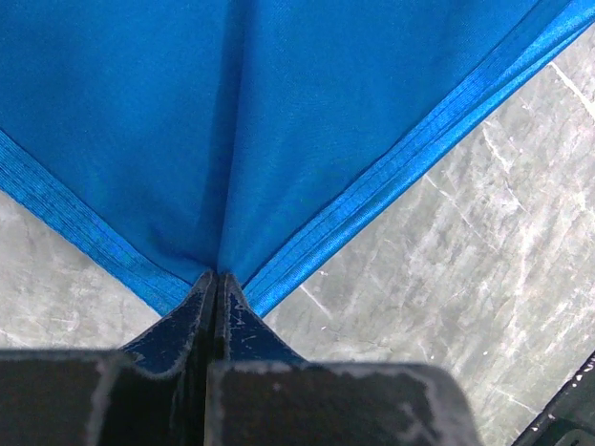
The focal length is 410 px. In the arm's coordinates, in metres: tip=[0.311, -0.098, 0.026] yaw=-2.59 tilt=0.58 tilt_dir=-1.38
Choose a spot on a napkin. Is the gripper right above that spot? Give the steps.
Napkin: at (233, 134)
Spot straight below the gripper: (214, 267)
Gap right in the image: about 0.007 m
Gap up in the image: about 0.050 m
Image right, in the arm's axes = (cos(yaw), sin(yaw)) = (cos(-2.59), sin(-2.59)) = (-0.852, -0.524)
Image up, in the arm's axes = (-sin(yaw), cos(yaw)) = (0.524, -0.852)
Move = gap right * image right + gap up * image up = 0.007 * (-0.852, -0.524) + 0.050 * (0.524, -0.852) = (0.020, -0.046) m
Target = tip + move = (0.311, -0.098) + (0.020, -0.046) = (0.331, -0.144) m
Distance to move = sqrt(0.020^2 + (-0.046)^2) = 0.050 m
Lined up (within 0.02 m)? 0.050 >= 0.02, so no
